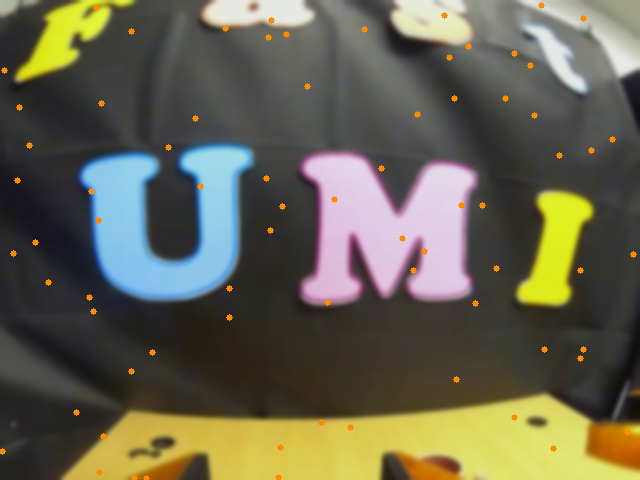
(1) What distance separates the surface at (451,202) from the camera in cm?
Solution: 69 cm.
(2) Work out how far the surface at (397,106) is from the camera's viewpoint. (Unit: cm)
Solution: 67 cm.
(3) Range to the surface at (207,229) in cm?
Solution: 63 cm.
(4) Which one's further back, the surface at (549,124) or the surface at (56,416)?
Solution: The surface at (549,124).
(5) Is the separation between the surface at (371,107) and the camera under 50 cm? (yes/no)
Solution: No.
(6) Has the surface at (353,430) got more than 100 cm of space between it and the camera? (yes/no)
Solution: No.
